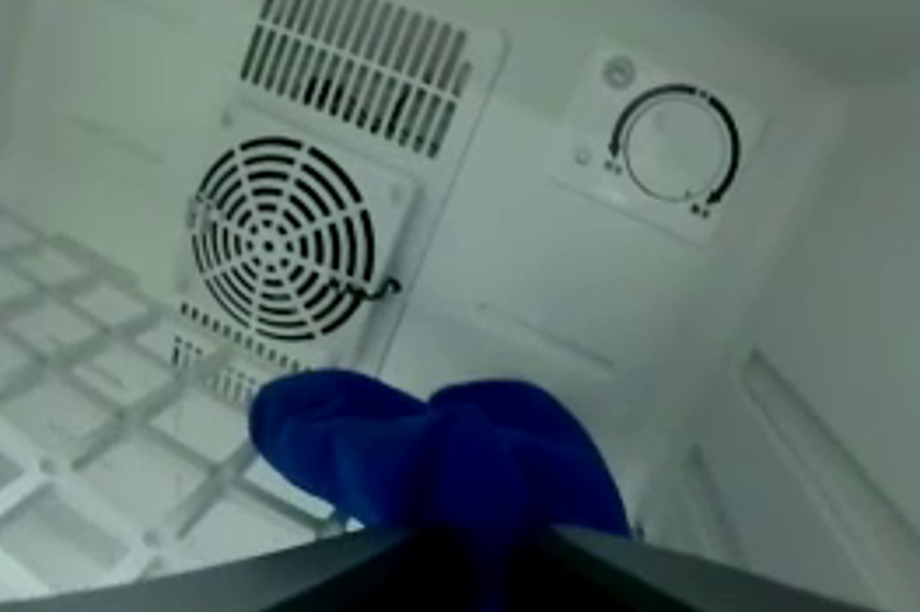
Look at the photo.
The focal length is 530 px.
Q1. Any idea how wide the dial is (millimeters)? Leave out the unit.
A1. 47

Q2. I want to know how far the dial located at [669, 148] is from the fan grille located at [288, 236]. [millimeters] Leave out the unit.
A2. 142

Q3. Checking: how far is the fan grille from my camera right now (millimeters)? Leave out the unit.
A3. 189

